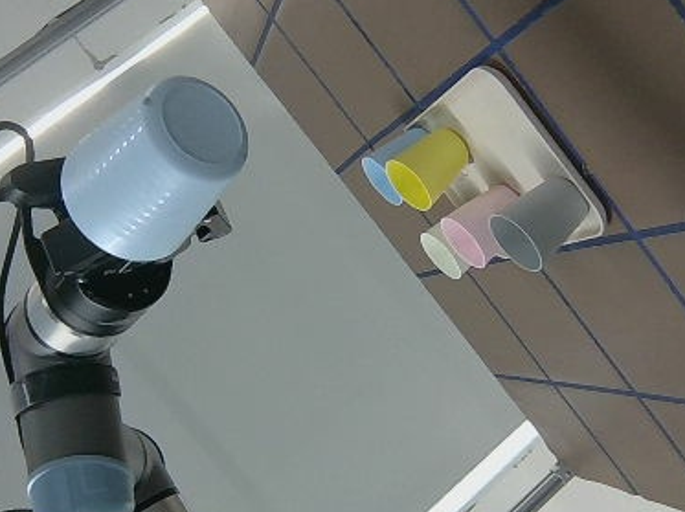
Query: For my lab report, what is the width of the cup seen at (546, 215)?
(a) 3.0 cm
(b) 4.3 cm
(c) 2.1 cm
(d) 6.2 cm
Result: (d) 6.2 cm
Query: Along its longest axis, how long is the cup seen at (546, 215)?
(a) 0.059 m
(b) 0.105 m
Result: (b) 0.105 m
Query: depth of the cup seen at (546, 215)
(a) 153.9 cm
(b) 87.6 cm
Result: (b) 87.6 cm
